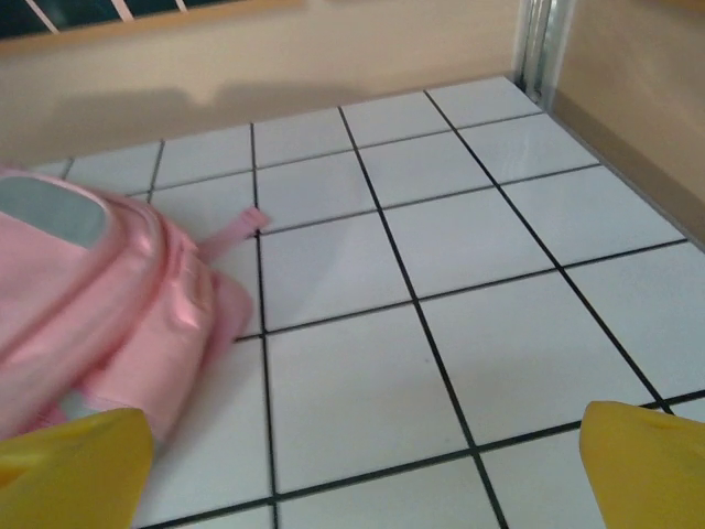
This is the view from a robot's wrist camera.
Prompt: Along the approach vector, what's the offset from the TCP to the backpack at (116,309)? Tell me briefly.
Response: Still 12.5cm.

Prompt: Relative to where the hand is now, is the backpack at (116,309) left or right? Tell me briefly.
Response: I'm going with left.

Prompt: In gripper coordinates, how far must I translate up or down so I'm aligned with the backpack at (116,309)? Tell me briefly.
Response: Move the gripper 4.8cm down.

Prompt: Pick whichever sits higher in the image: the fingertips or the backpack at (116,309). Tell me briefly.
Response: The backpack at (116,309) is higher in the image.

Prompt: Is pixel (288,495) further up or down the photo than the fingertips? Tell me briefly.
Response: Pixel (288,495) is further down in the photo.

